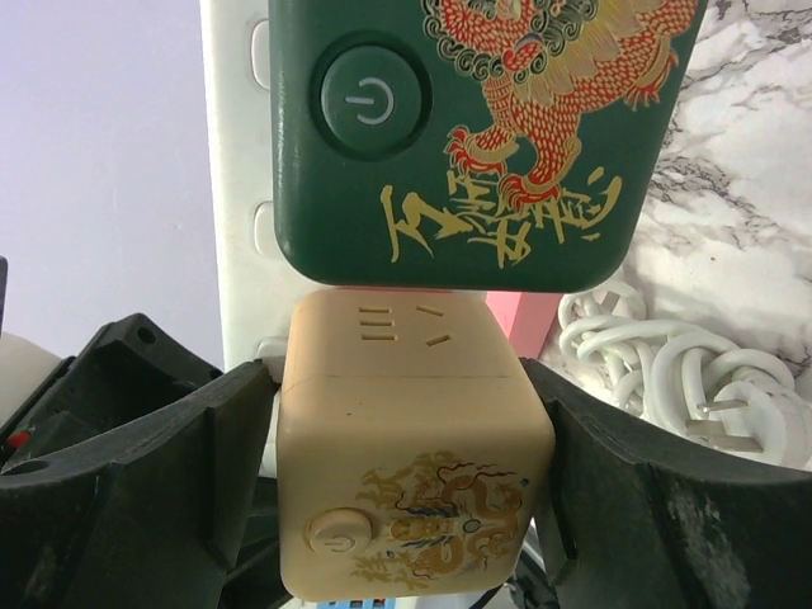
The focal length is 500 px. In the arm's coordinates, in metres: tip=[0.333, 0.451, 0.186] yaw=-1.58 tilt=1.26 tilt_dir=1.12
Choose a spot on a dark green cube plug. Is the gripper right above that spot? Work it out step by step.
Dark green cube plug: at (471, 127)
Where the gripper would land: (786, 291)
Gap right in the picture ~ 0.042 m, ignoring height (the point only appears left of the landing spot because of the viewpoint)
Gap up in the picture ~ 0.073 m
Picture right, in the arm's axes = (cos(yaw), sin(yaw)) = (cos(-1.58), sin(-1.58)) = (-0.009, -1.000)
Picture up, in the arm's axes = (-sin(yaw), cos(yaw)) = (1.000, -0.009)
Move = gap right * picture right + gap up * picture up = 0.042 * (-0.009, -1.000) + 0.073 * (1.000, -0.009) = (0.073, -0.043) m
Goal = tip + move = (0.333, 0.451) + (0.073, -0.043) = (0.406, 0.408) m
Distance to move = sqrt(0.073**2 + (-0.043)**2) = 0.085 m
Lined up (within 0.02 m)? 0.085 >= 0.02, so no
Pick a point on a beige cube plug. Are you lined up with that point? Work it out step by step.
Beige cube plug: at (414, 457)
Where the gripper would land: (786, 291)
Gap right in the picture ~ 0.053 m, ignoring height (the point only appears left of the landing spot because of the viewpoint)
Gap up in the picture ~ 0.015 m, ignoring height (the point only appears below the landing spot because of the viewpoint)
Picture right, in the arm's axes = (cos(yaw), sin(yaw)) = (cos(-1.58), sin(-1.58)) = (-0.009, -1.000)
Picture up, in the arm's axes = (-sin(yaw), cos(yaw)) = (1.000, -0.009)
Move = gap right * picture right + gap up * picture up = 0.053 * (-0.009, -1.000) + 0.015 * (1.000, -0.009) = (0.015, -0.053) m
Goal = tip + move = (0.333, 0.451) + (0.015, -0.053) = (0.348, 0.398) m
Distance to move = sqrt(0.015**2 + (-0.053)**2) = 0.055 m
Lined up (within 0.02 m)? 0.055 >= 0.02, so no
